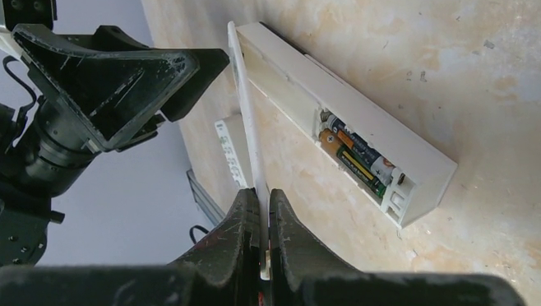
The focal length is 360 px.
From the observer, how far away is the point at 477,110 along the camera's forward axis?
12.0 centimetres

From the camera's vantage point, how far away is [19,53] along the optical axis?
0.813 ft

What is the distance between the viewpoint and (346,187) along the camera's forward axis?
21.5 centimetres

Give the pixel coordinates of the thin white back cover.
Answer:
(248, 116)

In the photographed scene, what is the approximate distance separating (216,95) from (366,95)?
240 mm

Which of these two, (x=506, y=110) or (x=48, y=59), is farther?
(x=48, y=59)

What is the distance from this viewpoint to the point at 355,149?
0.510ft

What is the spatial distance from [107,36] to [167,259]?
60.1 centimetres

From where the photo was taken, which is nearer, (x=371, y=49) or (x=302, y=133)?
(x=371, y=49)

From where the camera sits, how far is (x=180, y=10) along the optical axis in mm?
388

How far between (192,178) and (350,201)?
54.8 cm

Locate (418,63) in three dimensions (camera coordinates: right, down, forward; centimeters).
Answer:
(5.7, -3.4, 13.5)

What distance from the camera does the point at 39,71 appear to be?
0.239 meters

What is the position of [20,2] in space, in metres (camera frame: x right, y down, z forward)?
(-0.188, -0.113, 0.265)

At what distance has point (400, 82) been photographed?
14.6 centimetres

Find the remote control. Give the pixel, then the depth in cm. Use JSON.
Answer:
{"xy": [312, 79], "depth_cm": 17.8}

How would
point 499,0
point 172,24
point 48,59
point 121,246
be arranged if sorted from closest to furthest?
point 499,0 < point 48,59 < point 172,24 < point 121,246

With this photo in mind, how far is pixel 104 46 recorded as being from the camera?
290mm
